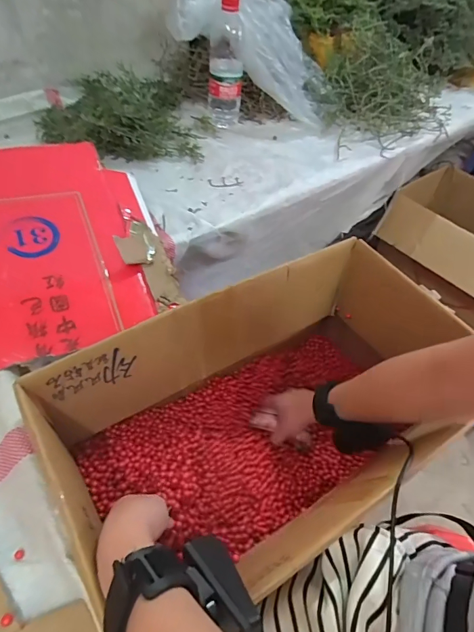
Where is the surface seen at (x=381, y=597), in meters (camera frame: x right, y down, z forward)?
(0.111, 0.216, 0.308)

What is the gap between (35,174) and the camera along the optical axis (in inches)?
22.01

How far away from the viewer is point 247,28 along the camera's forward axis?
0.72m

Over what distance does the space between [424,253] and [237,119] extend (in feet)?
1.97

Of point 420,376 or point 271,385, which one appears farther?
point 271,385

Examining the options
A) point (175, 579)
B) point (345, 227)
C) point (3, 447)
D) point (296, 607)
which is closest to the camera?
point (175, 579)

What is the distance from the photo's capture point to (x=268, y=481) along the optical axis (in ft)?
1.71

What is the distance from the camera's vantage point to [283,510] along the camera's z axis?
19.49 inches

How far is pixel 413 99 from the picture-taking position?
0.90 m

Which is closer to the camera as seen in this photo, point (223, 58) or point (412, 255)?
point (223, 58)

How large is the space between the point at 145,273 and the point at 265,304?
6.27 inches

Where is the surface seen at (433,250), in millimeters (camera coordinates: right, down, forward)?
(522, -173, 1064)

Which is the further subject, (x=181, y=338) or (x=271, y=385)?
(x=271, y=385)

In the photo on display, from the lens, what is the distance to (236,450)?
0.55 meters

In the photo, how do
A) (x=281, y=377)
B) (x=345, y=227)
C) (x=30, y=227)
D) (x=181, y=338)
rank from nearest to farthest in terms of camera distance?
(x=181, y=338) < (x=30, y=227) < (x=281, y=377) < (x=345, y=227)

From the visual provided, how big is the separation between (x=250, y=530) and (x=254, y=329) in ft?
0.78

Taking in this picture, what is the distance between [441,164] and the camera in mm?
1271

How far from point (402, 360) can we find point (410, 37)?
40.20 inches

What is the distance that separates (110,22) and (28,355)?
715 millimetres

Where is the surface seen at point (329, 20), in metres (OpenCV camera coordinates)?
(0.203, -0.649, 0.880)

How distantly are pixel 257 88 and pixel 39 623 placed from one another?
89.7 centimetres

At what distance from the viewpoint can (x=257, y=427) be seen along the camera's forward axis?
609mm

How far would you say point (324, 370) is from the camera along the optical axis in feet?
2.05
